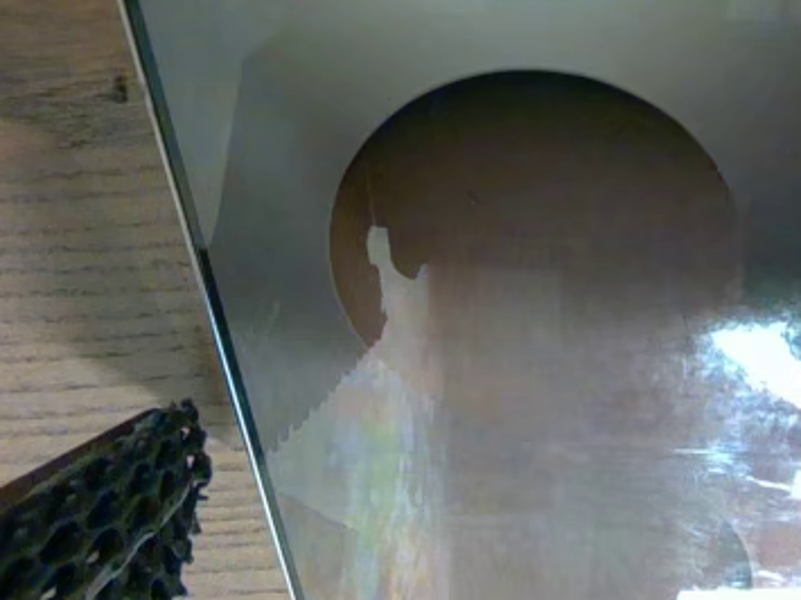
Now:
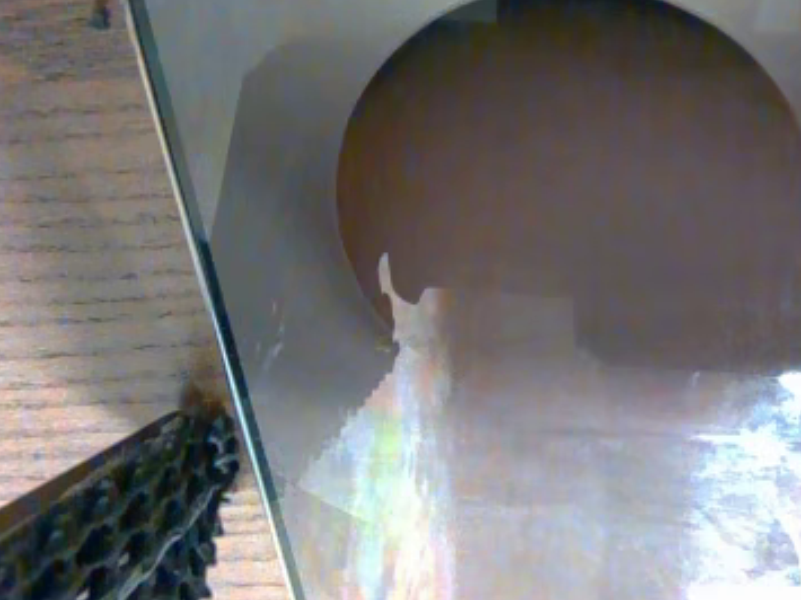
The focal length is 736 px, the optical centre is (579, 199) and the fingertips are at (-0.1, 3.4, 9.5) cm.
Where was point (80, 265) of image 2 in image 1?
[99, 306]
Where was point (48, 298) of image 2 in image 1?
[71, 336]
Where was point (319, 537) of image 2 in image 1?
[315, 546]
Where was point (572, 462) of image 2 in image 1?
[547, 472]
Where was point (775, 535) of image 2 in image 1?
[725, 535]
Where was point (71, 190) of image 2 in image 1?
[92, 241]
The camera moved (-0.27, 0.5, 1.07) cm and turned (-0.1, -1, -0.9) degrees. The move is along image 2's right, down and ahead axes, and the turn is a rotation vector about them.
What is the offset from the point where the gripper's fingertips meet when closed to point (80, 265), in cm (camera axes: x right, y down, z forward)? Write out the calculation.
Match in image 1: (99, 306)
Lens distortion: small
Corrected for the turn = (99, 306) rotated by (0.1, 1, 0.9) degrees = (116, 296)
Disparity in x = 116 - 80 = 36 px
Pixels from centre = 116 - 579 = -463 px
Depth = (focal length × move right - pixels from centre × move ahead) / disparity = (736 × (-0.27) - (-463) × 1.07) / 36 = (-198.72 - (-495.41)) / 36 = 296.69 / 36 = 8.2 cm
Right of the camera = (x - centre x) × depth / focal length = (80 - 579) × 8.2 / 736 = -5.6 cm
Down from the camera = (y - centre y) × depth / focal length = (265 - 199) × 8.2 / 736 = 0.7 cm
From the fingertips = (right, down, depth) - fingertips = (-5.6, 0.7, 8.2) - (-0.1, 3.4, 9.5) = (-5.5, -2.7, -1.3) cm
Between the fingers? no
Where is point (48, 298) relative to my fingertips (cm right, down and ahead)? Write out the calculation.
Match in image 1: (71, 336)
Lens distortion: small
Corrected for the turn = (71, 336) rotated by (0.1, 1, 0.9) degrees = (88, 325)
Disparity in x = 88 - 48 = 40 px
Pixels from centre = 88 - 579 = -491 px
Depth = (focal length × move right - pixels from centre × move ahead) / disparity = (736 × (-0.27) - (-491) × 1.07) / 40 = (-198.72 - (-525.37)) / 40 = 326.65 / 40 = 8.2 cm
Right of the camera = (x - centre x) × depth / focal length = (48 - 579) × 8.2 / 736 = -5.9 cm
Down from the camera = (y - centre y) × depth / focal length = (298 - 199) × 8.2 / 736 = 1.1 cm
From the fingertips = (right, down, depth) - fingertips = (-5.9, 1.1, 8.2) - (-0.1, 3.4, 9.5) = (-5.8, -2.3, -1.3) cm
Between the fingers? no
